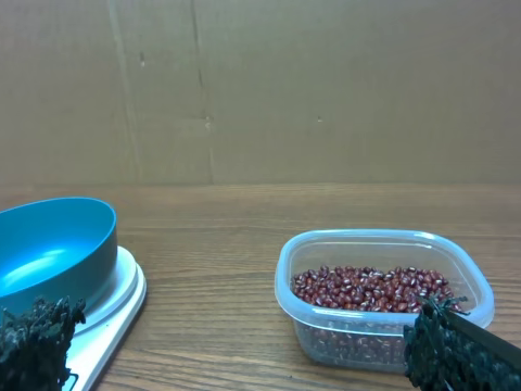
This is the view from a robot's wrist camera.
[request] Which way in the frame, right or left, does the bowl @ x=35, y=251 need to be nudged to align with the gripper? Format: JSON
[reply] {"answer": "right"}
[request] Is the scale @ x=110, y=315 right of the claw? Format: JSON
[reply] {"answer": false}
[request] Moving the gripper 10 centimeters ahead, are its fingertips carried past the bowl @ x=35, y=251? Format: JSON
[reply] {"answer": false}
